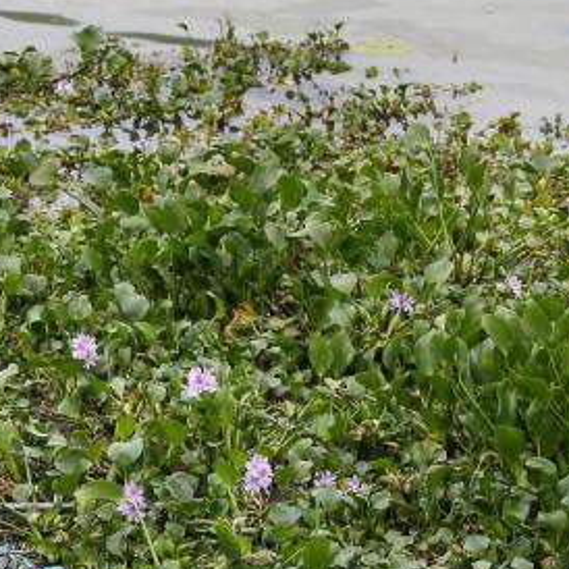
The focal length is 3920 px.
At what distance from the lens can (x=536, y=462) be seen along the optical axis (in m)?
9.95

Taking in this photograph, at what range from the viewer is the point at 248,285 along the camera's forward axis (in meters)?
12.3

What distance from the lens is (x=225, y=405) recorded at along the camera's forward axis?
1053 cm

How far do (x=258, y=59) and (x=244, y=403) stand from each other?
707cm

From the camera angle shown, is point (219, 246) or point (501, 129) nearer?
point (219, 246)

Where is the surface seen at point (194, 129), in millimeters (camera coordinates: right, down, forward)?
(-373, -639, 16222)

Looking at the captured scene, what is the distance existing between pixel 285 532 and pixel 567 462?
2.84 ft

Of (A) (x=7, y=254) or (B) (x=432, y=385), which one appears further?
(A) (x=7, y=254)

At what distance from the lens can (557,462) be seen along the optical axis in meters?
10.2

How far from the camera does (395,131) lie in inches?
648

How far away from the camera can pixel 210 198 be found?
43.7ft

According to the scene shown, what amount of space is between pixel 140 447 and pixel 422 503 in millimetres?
745

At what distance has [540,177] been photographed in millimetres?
14566

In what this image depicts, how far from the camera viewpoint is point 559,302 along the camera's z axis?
11079 mm

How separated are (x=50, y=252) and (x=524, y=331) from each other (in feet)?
7.88

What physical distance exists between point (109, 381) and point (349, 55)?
7.60 metres

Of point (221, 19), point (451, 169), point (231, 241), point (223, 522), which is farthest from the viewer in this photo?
point (221, 19)

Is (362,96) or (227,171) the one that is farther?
(362,96)

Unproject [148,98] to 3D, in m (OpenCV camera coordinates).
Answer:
(-0.58, -0.79, 16.63)

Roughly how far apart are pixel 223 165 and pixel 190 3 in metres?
6.26

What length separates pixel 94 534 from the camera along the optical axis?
9.89 meters

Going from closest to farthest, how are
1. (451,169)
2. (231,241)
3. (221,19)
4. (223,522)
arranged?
(223,522) → (231,241) → (451,169) → (221,19)

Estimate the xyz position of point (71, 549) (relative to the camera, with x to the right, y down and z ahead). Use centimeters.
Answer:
(-54, 67, 993)
